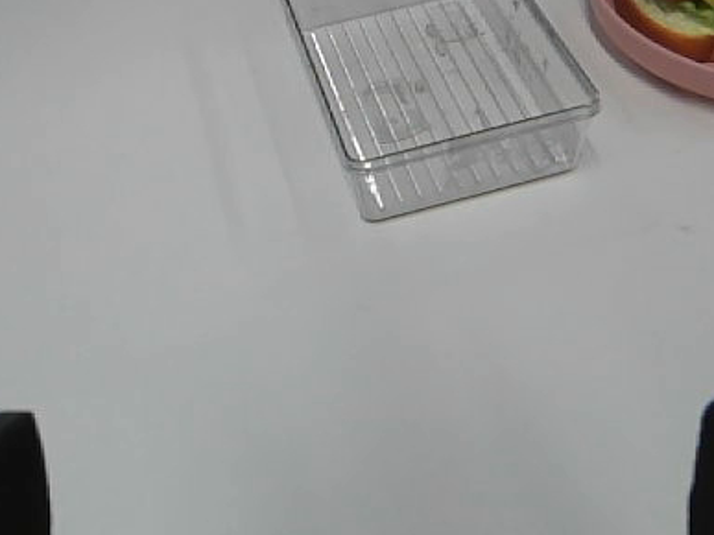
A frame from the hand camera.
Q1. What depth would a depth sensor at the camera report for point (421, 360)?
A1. Approx. 0.419 meters.

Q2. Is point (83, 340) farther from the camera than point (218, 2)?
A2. No.

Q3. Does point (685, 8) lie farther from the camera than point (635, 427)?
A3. Yes.

